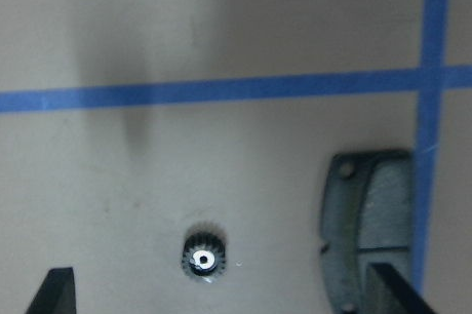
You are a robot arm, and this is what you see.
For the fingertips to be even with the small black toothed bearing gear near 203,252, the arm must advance 0.078 m.
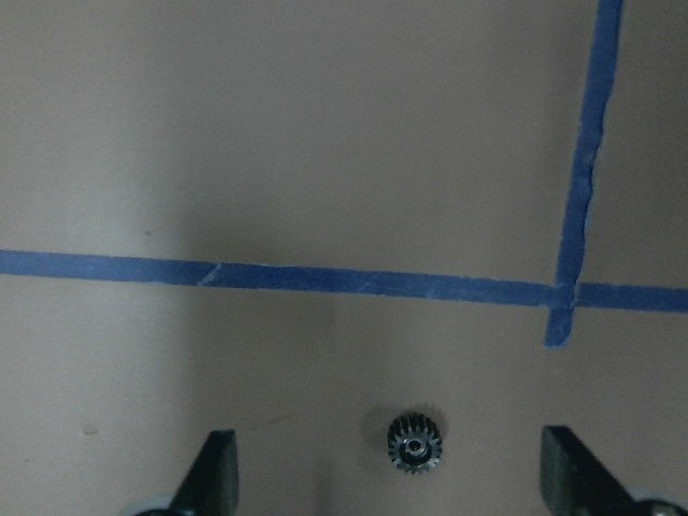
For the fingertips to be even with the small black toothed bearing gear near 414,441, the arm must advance 0.049 m.
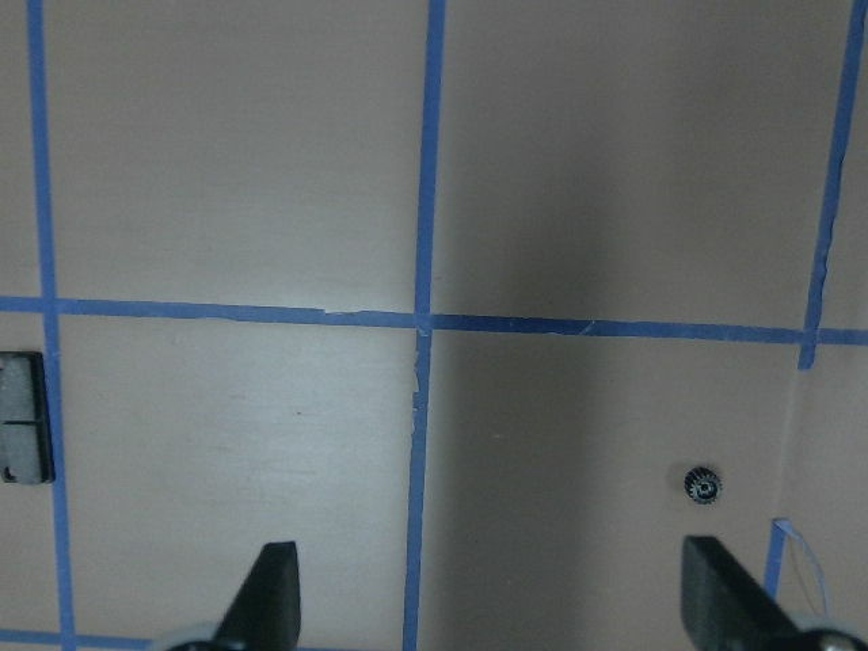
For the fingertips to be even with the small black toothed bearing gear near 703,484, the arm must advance 0.224 m.
